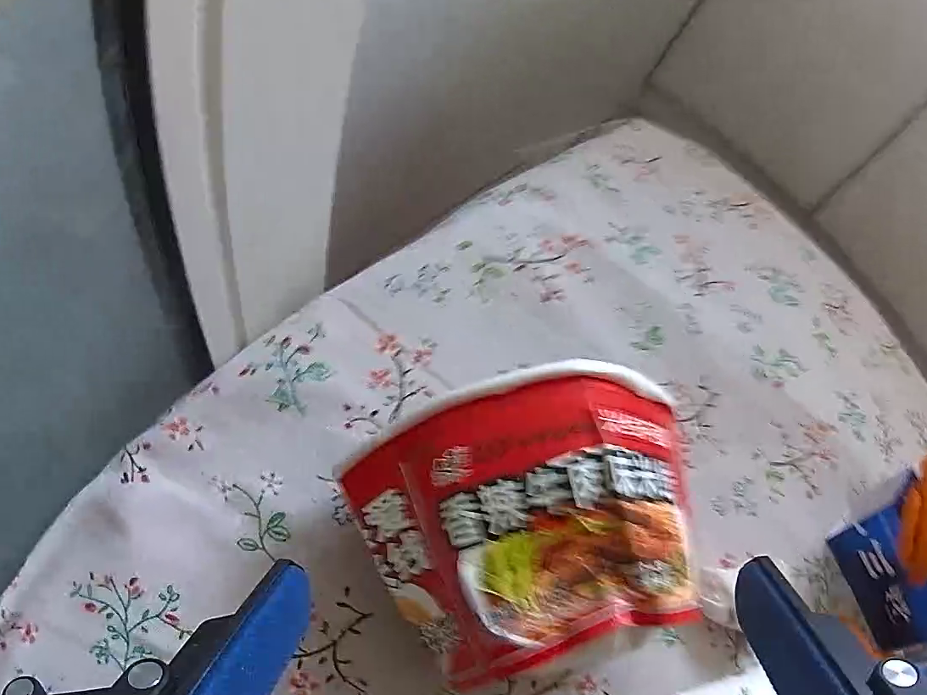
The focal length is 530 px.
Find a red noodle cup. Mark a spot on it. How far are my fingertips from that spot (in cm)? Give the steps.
Where the fingertips would meet: pixel (526, 558), depth ≈ 13.1 cm
Red noodle cup: pixel (519, 515), depth ≈ 14.5 cm
Forward = object depth − fingertip depth = 14.5 − 13.1 = 1.4 cm
Right of the fingertips ≈ -0.2 cm
Down from the fingertips ≈ -0.9 cm
Total distance = √(forward² + right² + down²) = √(1.4² + (-0.2)² + (-0.9)²) = 1.7 cm
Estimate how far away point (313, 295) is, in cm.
25.3
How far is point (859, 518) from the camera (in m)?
0.27
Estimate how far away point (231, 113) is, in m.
0.11
